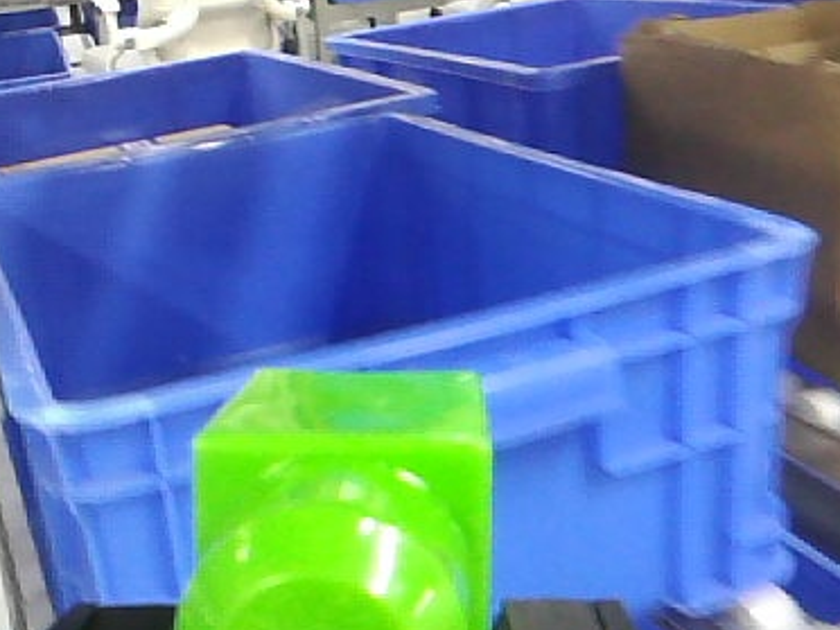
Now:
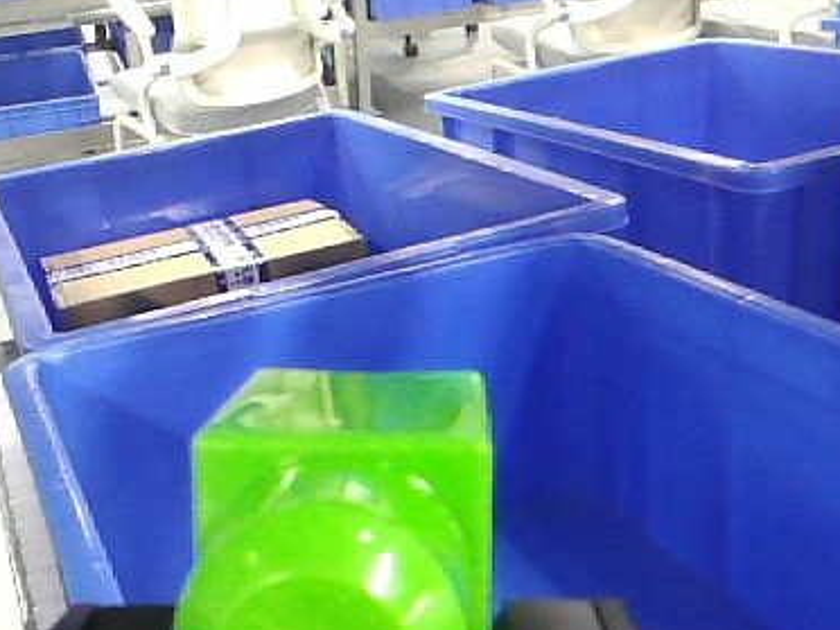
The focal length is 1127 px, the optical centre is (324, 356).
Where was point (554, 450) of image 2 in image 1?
[382, 285]
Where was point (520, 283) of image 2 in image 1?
[348, 150]
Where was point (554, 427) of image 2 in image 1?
[381, 267]
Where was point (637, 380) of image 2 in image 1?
[430, 218]
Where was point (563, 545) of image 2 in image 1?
hidden
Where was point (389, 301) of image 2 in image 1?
[244, 159]
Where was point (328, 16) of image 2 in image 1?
out of view
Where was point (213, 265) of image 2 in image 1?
hidden
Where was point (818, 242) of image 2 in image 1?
[601, 133]
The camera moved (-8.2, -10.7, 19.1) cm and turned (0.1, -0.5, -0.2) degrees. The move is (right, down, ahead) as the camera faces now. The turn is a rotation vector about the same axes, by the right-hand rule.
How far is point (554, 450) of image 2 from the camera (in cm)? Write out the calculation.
Match in image 1: (382, 285)
Lens distortion: small
Corrected for the turn = (382, 285) rotated by (-0.1, 0.5, 0.2) degrees = (392, 287)
Shift in y = 287 − 450 = -163 px
Pixels from centre = 287 − 356 = -69 px
Depth = (focal length × move down − pixels from centre × move ahead) ÷ shift = (1127 × (-10.7) − (-69) × 19.1) ÷ (-163) = (-12058.9 − (-1317.9)) ÷ (-163) = -10741 ÷ (-163) = 65.9 cm
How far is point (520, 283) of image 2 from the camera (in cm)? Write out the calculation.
Match in image 1: (348, 150)
Lens distortion: small
Corrected for the turn = (348, 150) rotated by (-0.1, 0.5, 0.2) degrees = (359, 152)
Shift in x = 359 − 520 = -161 px
Pixels from centre = 359 − 324 = 35 px
Depth = (focal length × move right − pixels from centre × move ahead) ÷ shift = (1127 × (-8.2) − 35 × 19.1) ÷ (-161) = (-9241.4 − 668.5) ÷ (-161) = -9909.9 ÷ (-161) = 61.6 cm
